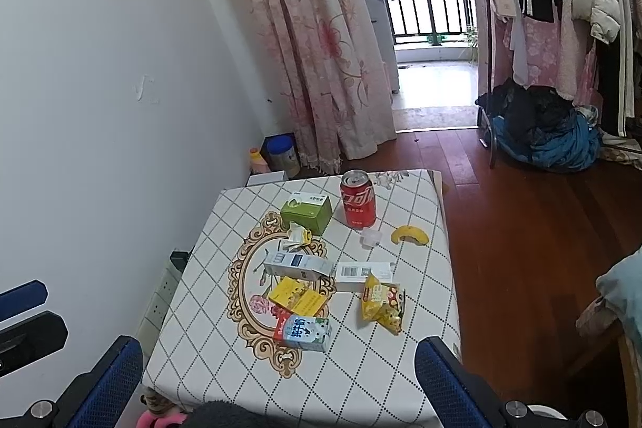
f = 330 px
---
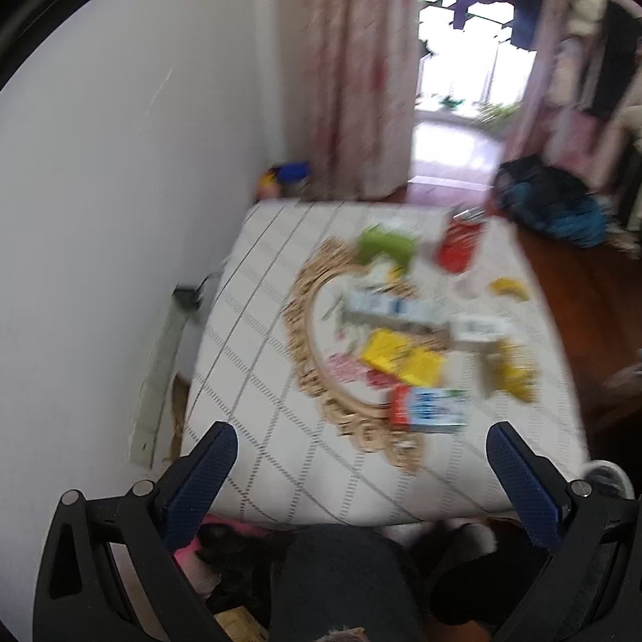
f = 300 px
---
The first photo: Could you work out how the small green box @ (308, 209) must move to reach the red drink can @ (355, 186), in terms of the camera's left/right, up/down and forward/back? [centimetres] Right 8.3cm, then up 3.8cm, then back 7.4cm.
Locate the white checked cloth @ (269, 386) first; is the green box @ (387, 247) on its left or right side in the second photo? Right.
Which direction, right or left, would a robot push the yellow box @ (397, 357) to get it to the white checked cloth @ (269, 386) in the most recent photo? Left.
